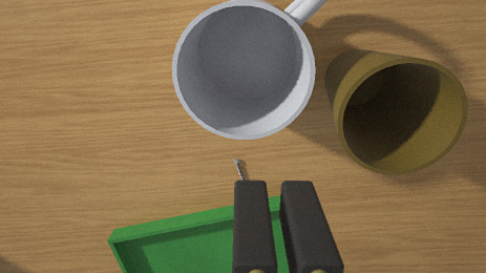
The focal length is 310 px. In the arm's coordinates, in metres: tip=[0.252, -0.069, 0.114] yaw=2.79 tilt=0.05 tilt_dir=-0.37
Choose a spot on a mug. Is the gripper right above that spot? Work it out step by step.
Mug: pixel (248, 64)
Going straight down, the gripper lands at: (262, 60)
Offset right in the picture: about -0.012 m
Offset up in the picture: about -0.003 m
Picture right, in the arm's axes = (cos(yaw), sin(yaw)) = (cos(2.79), sin(2.79)) = (-0.939, 0.344)
Picture up, in the arm's axes = (-sin(yaw), cos(yaw)) = (-0.344, -0.939)
Move = offset right * picture right + offset up * picture up = -0.012 * (-0.939, 0.344) + (-0.003) * (-0.344, -0.939) = (0.012, -0.001) m
New position = tip + move = (0.252, -0.069) + (0.012, -0.001) = (0.264, -0.070) m
Length of the move = sqrt(0.012^2 + (-0.001)^2) = 0.012 m
Lined up (within 0.02 m)? 0.012 < 0.02, so yes
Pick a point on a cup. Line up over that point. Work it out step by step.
Cup: pixel (395, 109)
Going straight down, the gripper lands at: (262, 60)
Offset right in the picture: about 0.103 m
Offset up in the picture: about -0.029 m
Picture right, in the arm's axes = (cos(yaw), sin(yaw)) = (cos(2.79), sin(2.79)) = (-0.939, 0.344)
Picture up, in the arm's axes = (-sin(yaw), cos(yaw)) = (-0.344, -0.939)
Move = offset right * picture right + offset up * picture up = 0.103 * (-0.939, 0.344) + (-0.029) * (-0.344, -0.939) = (-0.087, 0.063) m
New position = tip + move = (0.252, -0.069) + (-0.087, 0.063) = (0.165, -0.006) m
Length of the move = sqrt((-0.087)^2 + 0.063^2) = 0.107 m
Lined up before moving (within 0.02 m)? 0.107 >= 0.02, so no
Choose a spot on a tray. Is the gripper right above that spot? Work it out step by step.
Tray: pixel (189, 263)
Going straight down, the gripper lands at: (262, 60)
Offset right in the picture: about -0.071 m
Offset up in the picture: about -0.224 m
Picture right, in the arm's axes = (cos(yaw), sin(yaw)) = (cos(2.79), sin(2.79)) = (-0.939, 0.344)
Picture up, in the arm's axes = (-sin(yaw), cos(yaw)) = (-0.344, -0.939)
Move = offset right * picture right + offset up * picture up = -0.071 * (-0.939, 0.344) + (-0.224) * (-0.344, -0.939) = (0.144, 0.186) m
New position = tip + move = (0.252, -0.069) + (0.144, 0.186) = (0.396, 0.117) m
Length of the move = sqrt(0.144^2 + 0.186^2) = 0.235 m
Lined up (within 0.02 m)? 0.235 >= 0.02, so no
